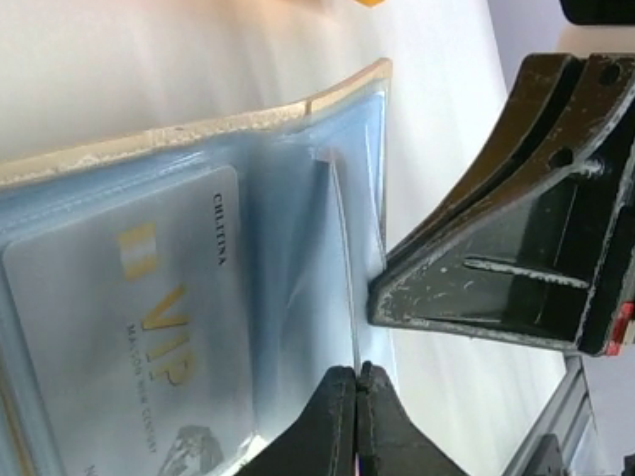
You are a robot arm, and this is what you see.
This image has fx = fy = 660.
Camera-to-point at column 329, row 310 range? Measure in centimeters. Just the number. 18.4
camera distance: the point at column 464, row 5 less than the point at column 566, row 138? Nope
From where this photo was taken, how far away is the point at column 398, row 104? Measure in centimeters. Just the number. 42.6
